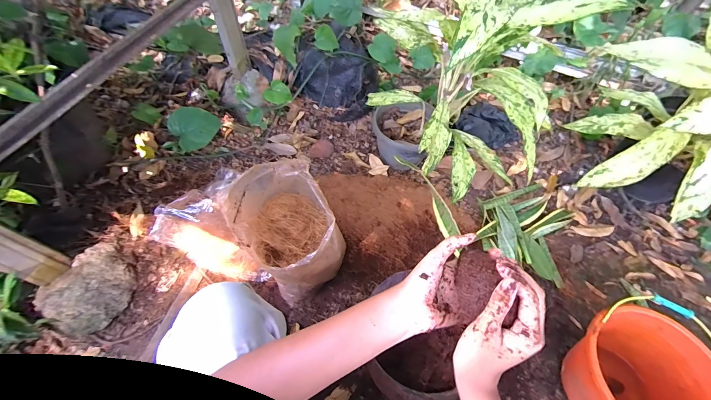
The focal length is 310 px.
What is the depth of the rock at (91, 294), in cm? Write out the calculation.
Endpoints: (50, 324), (128, 260)
True size ≈ 25.8 cm
Size in pixels = sqrt((128 - 50)^2 + (324 - 260)^2) = 101 px
Distance = focal length * true size / size in pixels = 310 * 25.8 / 101 = 79.2 cm
